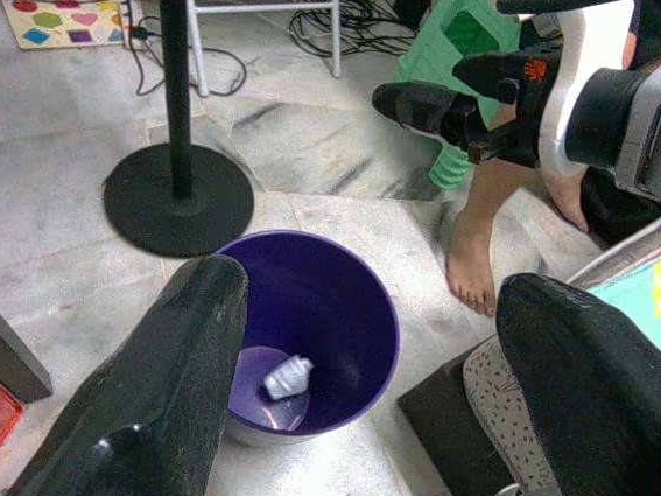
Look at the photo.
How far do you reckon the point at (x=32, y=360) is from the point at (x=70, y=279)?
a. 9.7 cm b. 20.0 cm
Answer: b. 20.0 cm
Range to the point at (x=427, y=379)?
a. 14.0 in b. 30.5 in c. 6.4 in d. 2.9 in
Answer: b. 30.5 in
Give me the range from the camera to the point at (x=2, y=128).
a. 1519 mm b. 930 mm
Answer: b. 930 mm
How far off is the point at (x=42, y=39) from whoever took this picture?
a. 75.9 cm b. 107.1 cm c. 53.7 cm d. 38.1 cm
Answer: b. 107.1 cm
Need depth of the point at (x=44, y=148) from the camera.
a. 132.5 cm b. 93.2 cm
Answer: b. 93.2 cm
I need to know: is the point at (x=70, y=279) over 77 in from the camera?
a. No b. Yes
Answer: a. No
